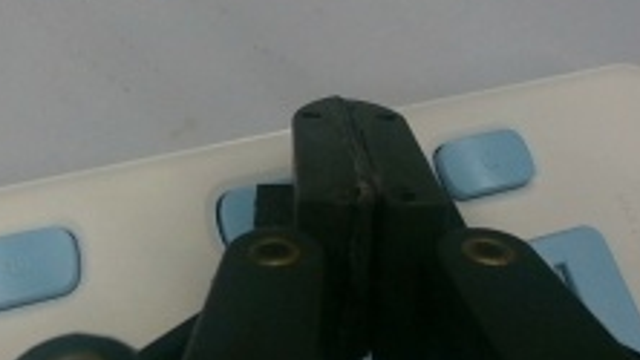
The distance separating the surface at [79, 87] and the surface at [520, 277] is roughly one hundred fifteen millimetres.
The distance between the lens and the surface at [520, 277] is sixty-eight millimetres.
A straight line from the surface at [321, 211] to the surface at [272, 289] would be fourteen millimetres long.
The range from the camera to the surface at [583, 220] is one hundred twenty-one millimetres.
Of the surface at [321, 211] and the surface at [142, 180], the more remote from the camera is the surface at [142, 180].
Between the surface at [79, 87] and the surface at [272, 289], the one lying at greater depth is the surface at [79, 87].
